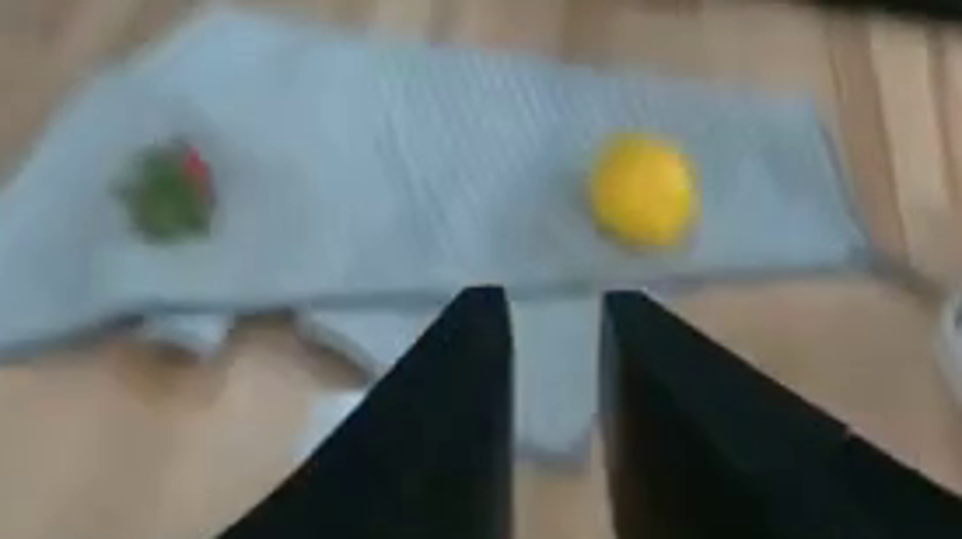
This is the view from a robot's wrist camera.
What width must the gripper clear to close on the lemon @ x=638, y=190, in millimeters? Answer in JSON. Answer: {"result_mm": 45}
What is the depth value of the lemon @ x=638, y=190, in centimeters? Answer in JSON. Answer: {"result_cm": 47.0}
